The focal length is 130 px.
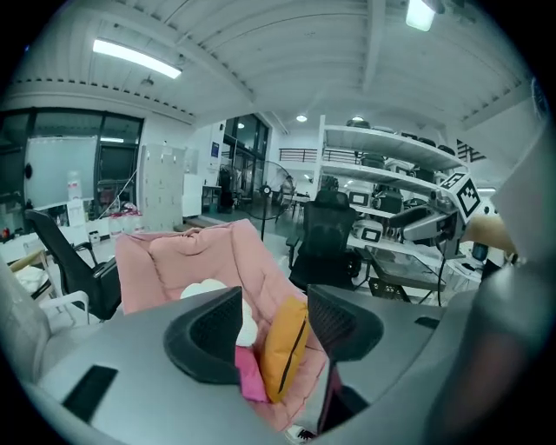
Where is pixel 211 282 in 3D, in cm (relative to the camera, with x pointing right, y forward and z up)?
(-24.3, 45.5, -23.1)

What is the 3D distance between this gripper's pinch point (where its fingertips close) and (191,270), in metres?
0.495

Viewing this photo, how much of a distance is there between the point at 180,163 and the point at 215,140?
159.8 cm

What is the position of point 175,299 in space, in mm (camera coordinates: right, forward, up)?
(-365, 373, -280)

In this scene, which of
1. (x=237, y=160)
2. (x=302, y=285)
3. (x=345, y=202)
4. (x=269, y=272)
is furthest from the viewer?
(x=237, y=160)

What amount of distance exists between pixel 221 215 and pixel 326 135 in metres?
3.005

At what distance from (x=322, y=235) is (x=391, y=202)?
0.890 m

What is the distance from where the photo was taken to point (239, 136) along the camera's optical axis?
14.844 feet

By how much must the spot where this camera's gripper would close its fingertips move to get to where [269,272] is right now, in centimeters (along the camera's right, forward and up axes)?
(-2.9, 48.9, -17.9)

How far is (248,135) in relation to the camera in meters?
4.930

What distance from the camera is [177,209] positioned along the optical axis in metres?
2.515

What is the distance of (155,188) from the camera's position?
1.980 meters

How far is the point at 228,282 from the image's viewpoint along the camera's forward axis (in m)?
0.564

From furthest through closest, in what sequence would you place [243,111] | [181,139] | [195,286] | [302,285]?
[181,139]
[243,111]
[302,285]
[195,286]

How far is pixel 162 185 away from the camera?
2.095 meters

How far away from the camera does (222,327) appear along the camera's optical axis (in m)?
0.068

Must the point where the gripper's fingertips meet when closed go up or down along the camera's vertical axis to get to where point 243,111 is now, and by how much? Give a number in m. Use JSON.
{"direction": "up", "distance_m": 2.236}

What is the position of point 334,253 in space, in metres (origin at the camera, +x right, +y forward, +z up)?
(0.589, 1.181, -0.288)

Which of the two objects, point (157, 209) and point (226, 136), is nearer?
point (157, 209)

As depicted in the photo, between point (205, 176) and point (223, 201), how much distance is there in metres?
1.021

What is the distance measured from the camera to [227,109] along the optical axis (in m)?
2.091

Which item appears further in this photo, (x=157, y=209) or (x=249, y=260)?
(x=157, y=209)

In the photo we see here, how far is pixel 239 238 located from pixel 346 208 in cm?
103.3

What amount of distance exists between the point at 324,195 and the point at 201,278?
3.887 feet

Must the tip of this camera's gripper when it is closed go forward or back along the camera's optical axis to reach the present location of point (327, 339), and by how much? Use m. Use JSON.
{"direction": "back", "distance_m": 0.050}

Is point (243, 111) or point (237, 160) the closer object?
point (243, 111)

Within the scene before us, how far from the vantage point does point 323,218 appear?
123.3 cm
